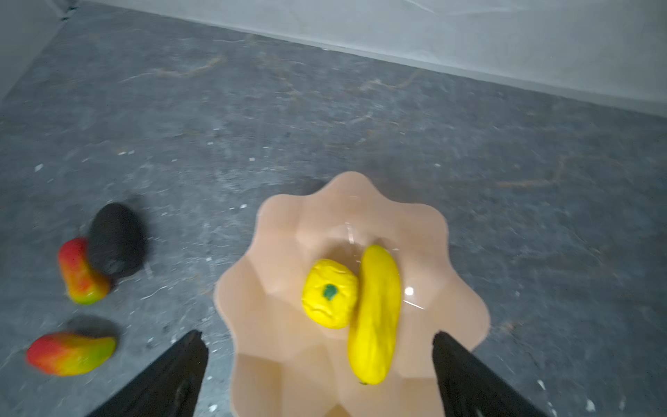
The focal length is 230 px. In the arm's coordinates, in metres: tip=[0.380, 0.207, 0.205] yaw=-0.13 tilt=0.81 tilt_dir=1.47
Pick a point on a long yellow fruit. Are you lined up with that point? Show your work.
Long yellow fruit: pixel (371, 339)
Where the gripper would land, going straight down: (325, 315)
Offset right in the image ~ 0.043 m
Offset up in the image ~ -0.020 m
Image right, in the arm's axes = (cos(yaw), sin(yaw)) = (cos(-0.13), sin(-0.13)) = (0.992, -0.130)
Image up, in the arm's axes = (-sin(yaw), cos(yaw)) = (0.130, 0.992)
Move = offset right * image right + offset up * image up = 0.043 * (0.992, -0.130) + (-0.020) * (0.130, 0.992) = (0.040, -0.025) m
New position = tip + move = (0.380, 0.207) + (0.040, -0.025) = (0.420, 0.182) m
Distance to move = sqrt(0.040**2 + (-0.025)**2) = 0.047 m
Lined up (within 0.02 m)? 0.047 >= 0.02, so no
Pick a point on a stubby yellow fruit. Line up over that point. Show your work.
Stubby yellow fruit: pixel (332, 283)
Where the gripper would land, going straight down: (325, 315)
Offset right in the image ~ 0.006 m
Offset up in the image ~ 0.028 m
Image right, in the arm's axes = (cos(yaw), sin(yaw)) = (cos(-0.13), sin(-0.13)) = (0.992, -0.130)
Image up, in the arm's axes = (-sin(yaw), cos(yaw)) = (0.130, 0.992)
Move = offset right * image right + offset up * image up = 0.006 * (0.992, -0.130) + 0.028 * (0.130, 0.992) = (0.010, 0.027) m
New position = tip + move = (0.380, 0.207) + (0.010, 0.027) = (0.390, 0.234) m
Distance to move = sqrt(0.010**2 + 0.027**2) = 0.029 m
Already lined up (within 0.02 m)? 0.029 >= 0.02, so no
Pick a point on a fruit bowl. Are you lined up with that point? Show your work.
Fruit bowl: pixel (293, 375)
Where the gripper would land, going straight down: (325, 315)
Offset right in the image ~ -0.037 m
Offset up in the image ~ -0.057 m
Image right, in the arm's axes = (cos(yaw), sin(yaw)) = (cos(-0.13), sin(-0.13)) = (0.992, -0.130)
Image up, in the arm's axes = (-sin(yaw), cos(yaw)) = (0.130, 0.992)
Move = offset right * image right + offset up * image up = -0.037 * (0.992, -0.130) + (-0.057) * (0.130, 0.992) = (-0.044, -0.052) m
New position = tip + move = (0.380, 0.207) + (-0.044, -0.052) = (0.336, 0.155) m
Distance to move = sqrt((-0.044)**2 + (-0.052)**2) = 0.068 m
Lined up (within 0.02 m)? 0.068 >= 0.02, so no
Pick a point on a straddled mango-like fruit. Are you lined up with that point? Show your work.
Straddled mango-like fruit: pixel (61, 353)
Where the gripper would land, going straight down: (325, 315)
Offset right in the image ~ -0.284 m
Offset up in the image ~ -0.035 m
Image right, in the arm's axes = (cos(yaw), sin(yaw)) = (cos(-0.13), sin(-0.13)) = (0.992, -0.130)
Image up, in the arm's axes = (-sin(yaw), cos(yaw)) = (0.130, 0.992)
Move = offset right * image right + offset up * image up = -0.284 * (0.992, -0.130) + (-0.035) * (0.130, 0.992) = (-0.286, 0.002) m
New position = tip + move = (0.380, 0.207) + (-0.286, 0.002) = (0.094, 0.209) m
Distance to move = sqrt((-0.286)**2 + 0.002**2) = 0.286 m
Lined up (within 0.02 m)? 0.286 >= 0.02, so no
